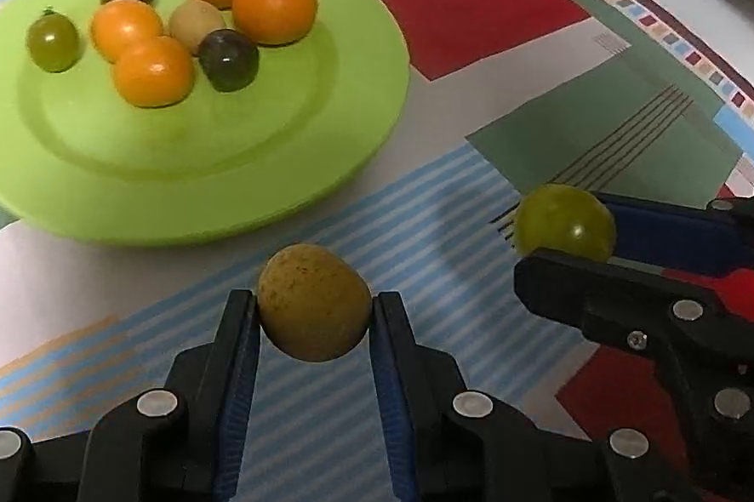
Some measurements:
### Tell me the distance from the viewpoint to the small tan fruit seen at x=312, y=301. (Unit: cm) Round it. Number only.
11

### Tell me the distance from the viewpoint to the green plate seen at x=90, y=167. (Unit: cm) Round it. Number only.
19

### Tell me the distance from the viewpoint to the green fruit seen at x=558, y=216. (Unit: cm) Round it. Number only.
13

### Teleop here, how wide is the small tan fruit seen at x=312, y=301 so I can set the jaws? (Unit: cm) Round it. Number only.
3

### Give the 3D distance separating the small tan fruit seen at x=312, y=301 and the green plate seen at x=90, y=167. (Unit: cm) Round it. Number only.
12

